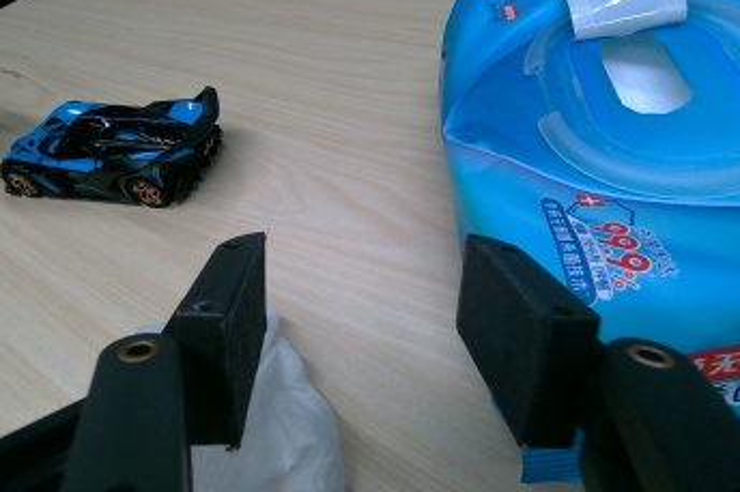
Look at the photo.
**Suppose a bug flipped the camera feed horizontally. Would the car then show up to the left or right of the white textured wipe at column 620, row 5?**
right

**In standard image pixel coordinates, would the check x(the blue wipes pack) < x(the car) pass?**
no

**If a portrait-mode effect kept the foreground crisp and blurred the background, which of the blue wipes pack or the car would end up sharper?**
the blue wipes pack

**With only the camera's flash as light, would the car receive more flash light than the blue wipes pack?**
no

